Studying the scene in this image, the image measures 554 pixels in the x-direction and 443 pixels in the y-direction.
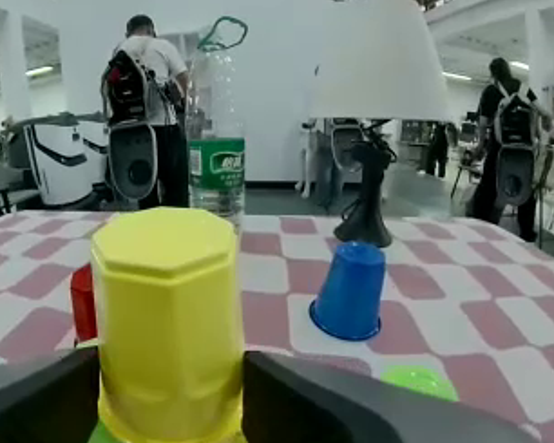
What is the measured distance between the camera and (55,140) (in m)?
1.659

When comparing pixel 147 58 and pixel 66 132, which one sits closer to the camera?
pixel 147 58

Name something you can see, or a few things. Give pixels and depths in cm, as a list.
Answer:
- upturned yellow cup (167, 326): 6.6 cm

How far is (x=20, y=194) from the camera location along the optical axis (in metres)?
1.420

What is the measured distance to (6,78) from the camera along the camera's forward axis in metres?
1.570

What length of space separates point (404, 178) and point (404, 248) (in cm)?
437.7

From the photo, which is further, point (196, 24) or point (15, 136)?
point (196, 24)

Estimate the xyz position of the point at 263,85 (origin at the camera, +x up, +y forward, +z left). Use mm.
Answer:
(1438, 2805, 79)

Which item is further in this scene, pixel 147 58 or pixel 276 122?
pixel 276 122

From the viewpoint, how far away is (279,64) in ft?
9.091

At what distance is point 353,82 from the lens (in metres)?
0.341

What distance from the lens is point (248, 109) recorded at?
285.1 centimetres

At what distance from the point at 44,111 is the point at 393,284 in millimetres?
6019

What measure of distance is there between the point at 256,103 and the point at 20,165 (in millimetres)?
2413

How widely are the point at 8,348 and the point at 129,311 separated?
0.777ft

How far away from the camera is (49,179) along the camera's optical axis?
168.9cm

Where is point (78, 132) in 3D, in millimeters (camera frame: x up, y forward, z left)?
(824, 1914, 1698)

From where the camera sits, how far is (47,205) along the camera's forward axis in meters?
1.719
